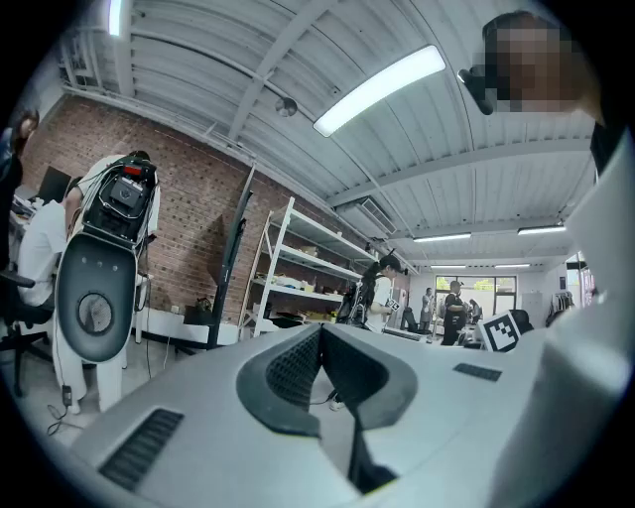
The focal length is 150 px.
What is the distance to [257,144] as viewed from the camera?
1.866m

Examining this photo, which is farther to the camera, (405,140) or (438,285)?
(438,285)

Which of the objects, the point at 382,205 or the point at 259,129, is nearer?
the point at 259,129

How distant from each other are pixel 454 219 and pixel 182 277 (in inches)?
181.15

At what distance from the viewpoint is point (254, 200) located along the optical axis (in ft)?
6.336

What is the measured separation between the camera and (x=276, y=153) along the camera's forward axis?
2.016 metres

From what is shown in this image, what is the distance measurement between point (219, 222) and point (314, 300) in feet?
5.992

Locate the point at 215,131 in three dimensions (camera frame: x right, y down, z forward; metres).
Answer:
(-1.384, -1.626, 1.440)

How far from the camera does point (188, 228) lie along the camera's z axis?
1.385 m

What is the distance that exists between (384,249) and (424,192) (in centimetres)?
202.9

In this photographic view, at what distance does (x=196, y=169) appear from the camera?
141.6 centimetres

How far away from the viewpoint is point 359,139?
1546 mm

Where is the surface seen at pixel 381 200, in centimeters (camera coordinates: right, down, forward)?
(118.5, -96.7, 261.9)

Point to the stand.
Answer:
[231,260]

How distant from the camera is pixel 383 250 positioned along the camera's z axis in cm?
391.5

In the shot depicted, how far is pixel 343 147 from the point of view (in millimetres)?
1492

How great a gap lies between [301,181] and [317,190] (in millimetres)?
378

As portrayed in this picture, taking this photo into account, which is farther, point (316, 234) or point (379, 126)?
point (316, 234)
